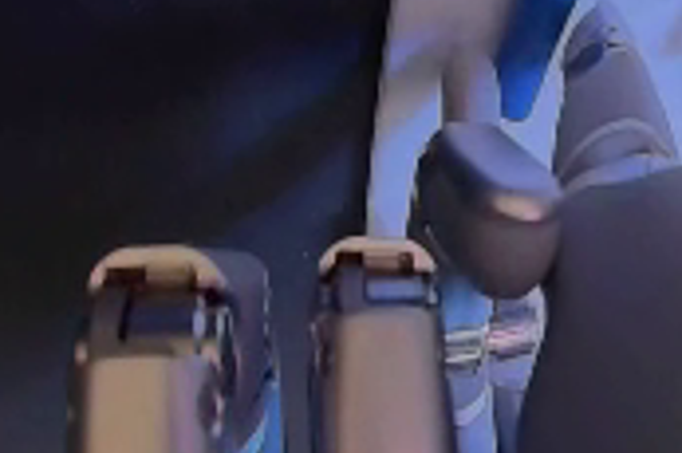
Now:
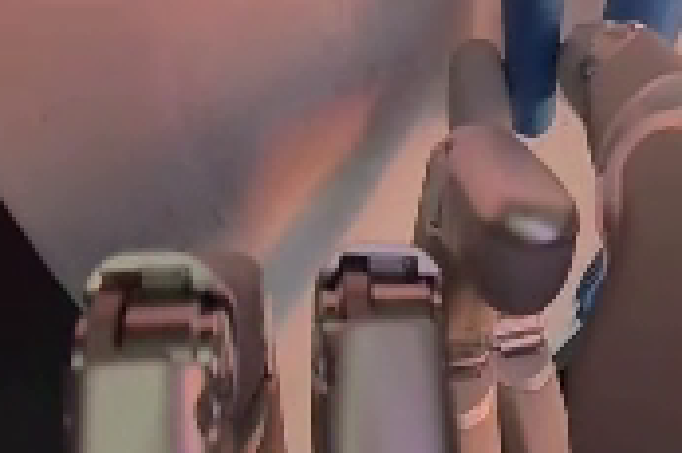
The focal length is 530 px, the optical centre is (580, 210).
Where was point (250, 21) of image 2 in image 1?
out of view
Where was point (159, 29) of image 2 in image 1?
out of view
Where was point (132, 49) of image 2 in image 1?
out of view
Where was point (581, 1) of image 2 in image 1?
out of view
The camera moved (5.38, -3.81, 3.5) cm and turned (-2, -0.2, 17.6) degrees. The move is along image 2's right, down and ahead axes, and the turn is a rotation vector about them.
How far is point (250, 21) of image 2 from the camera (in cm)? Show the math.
Match in image 1: out of view, so can't triangulate
Depth by eye ≈ 8.7 cm
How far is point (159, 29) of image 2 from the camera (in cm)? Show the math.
Match in image 1: out of view, so can't triangulate
Depth by eye ≈ 7.3 cm
